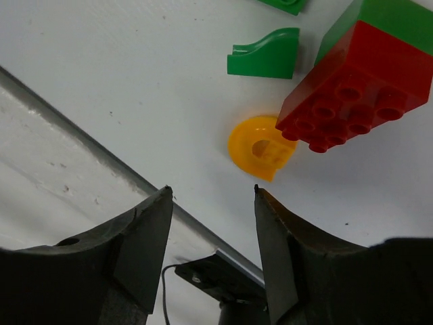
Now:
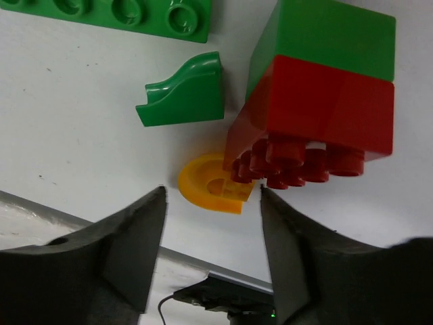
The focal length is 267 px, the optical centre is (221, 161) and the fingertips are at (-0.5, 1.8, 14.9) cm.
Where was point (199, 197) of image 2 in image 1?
[241, 157]
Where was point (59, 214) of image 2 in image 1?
[108, 156]
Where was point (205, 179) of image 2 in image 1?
[252, 140]
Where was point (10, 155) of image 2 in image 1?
[95, 87]
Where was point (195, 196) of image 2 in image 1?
[239, 155]
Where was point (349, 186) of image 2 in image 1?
[375, 162]
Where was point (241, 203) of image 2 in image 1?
[274, 170]
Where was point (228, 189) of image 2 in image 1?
[268, 153]
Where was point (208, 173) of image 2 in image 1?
[257, 134]
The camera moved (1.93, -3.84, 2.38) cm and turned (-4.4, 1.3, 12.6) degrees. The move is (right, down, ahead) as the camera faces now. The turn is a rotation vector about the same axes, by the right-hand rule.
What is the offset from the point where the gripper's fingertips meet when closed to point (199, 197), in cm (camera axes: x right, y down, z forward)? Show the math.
Same point in image 1: (241, 157)
Lens distortion: small
Without the rotation = (241, 157) rotated by (4.4, -1.3, -12.6) degrees = (231, 133)
Shift in y = 133 − 197 = -64 px
Pixels from centre = 133 − 161 = -28 px
Depth = (focal length × move down − pixels from centre × move ahead) / shift = (267 × (-3.84) − (-28) × 2.38) / (-64) = (-1025.28 − (-66.64)) / (-64) = -958.64 / (-64) = 15.0 cm
Right of the camera = (x − centre x) × depth / focal length = (199 − 221) × 15.0 / 267 = -1.2 cm
Down from the camera = (y − centre y) × depth / focal length = (197 − 161) × 15.0 / 267 = 2.0 cm
Offset = (right, down, depth) − fingertips = (-1.2, 2.0, 15.0) − (-0.5, 1.8, 14.9) = (-0.7, 0.2, 0.1) cm
Between the fingers? yes
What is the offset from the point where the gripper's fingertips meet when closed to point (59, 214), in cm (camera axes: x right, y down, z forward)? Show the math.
Same point in image 1: (108, 156)
Lens distortion: small
Without the rotation = (108, 156) rotated by (4.4, -1.3, -12.6) degrees = (100, 161)
Shift in y = 161 − 214 = -53 px
Pixels from centre = 161 − 161 = 0 px
Depth = (focal length × move down − pixels from centre × move ahead) / shift = (267 × (-3.84) − 0 × 2.38) / (-53) = (-1025.28 − 0) / (-53) = -1025.28 / (-53) = 19.3 cm
Right of the camera ≈ -11.8 cm
Down from the camera ≈ 4.0 cm
Offset = (right, down, depth) − fingertips = (-11.8, 4.0, 19.3) − (-0.5, 1.8, 14.9) = (-11.3, 2.2, 4.4) cm
Between the fingers? no
